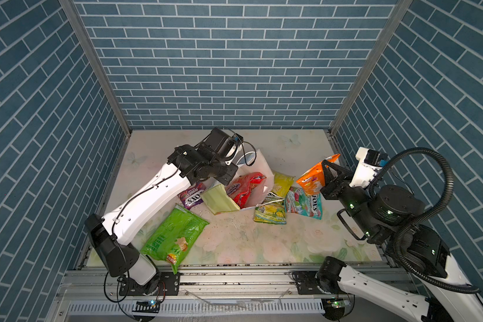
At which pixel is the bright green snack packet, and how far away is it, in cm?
(170, 242), 80.4 cm
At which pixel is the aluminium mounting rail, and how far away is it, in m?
(206, 295), 0.737 m
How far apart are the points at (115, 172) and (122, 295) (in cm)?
57.3
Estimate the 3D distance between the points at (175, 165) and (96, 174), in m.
0.69
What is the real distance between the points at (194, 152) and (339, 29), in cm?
80.0
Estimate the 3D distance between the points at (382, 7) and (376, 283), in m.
0.94
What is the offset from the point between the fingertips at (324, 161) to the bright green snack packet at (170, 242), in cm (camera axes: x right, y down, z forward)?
-46.4, 31.3, 23.2
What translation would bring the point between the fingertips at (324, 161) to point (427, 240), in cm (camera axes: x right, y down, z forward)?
10.3, 13.3, -18.1
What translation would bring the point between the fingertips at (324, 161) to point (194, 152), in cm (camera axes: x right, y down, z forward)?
-33.6, -2.6, -7.9
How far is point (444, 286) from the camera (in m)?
0.36
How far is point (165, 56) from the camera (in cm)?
93.7
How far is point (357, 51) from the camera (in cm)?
92.2
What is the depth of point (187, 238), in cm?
81.3
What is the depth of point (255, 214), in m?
0.91
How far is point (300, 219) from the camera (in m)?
0.91
